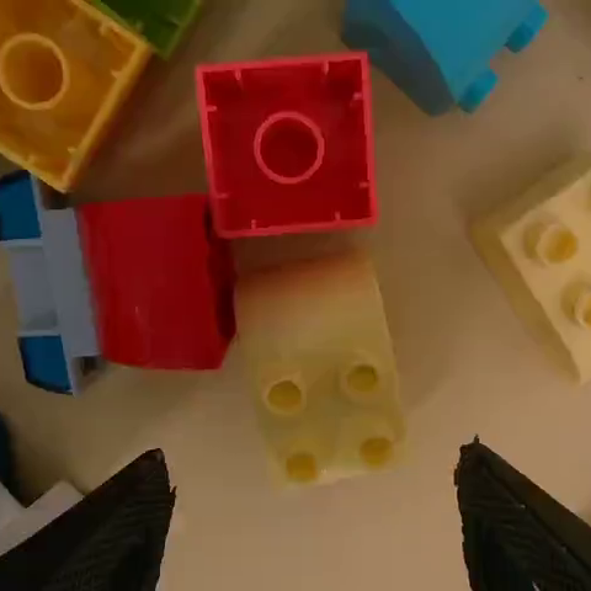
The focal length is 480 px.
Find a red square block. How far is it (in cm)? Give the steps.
Pixel: (288, 147)
Edge pixels: (281, 59), (297, 230)
Size in the image = sqrt((297 - 281)^2 + (230 - 59)^2) = 172 px
True size: about 3.2 cm
Depth = focal length * true size / size in the image = 480 * 3.2 / 172 = 8.9 cm
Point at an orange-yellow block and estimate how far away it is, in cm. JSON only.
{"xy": [33, 74], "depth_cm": 9.2}
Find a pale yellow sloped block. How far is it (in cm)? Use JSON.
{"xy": [321, 371], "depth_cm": 10.1}
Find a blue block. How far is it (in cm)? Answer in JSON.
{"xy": [438, 42], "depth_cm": 8.7}
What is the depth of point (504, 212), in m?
0.111
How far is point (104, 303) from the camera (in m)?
0.097
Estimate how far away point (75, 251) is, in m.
0.099
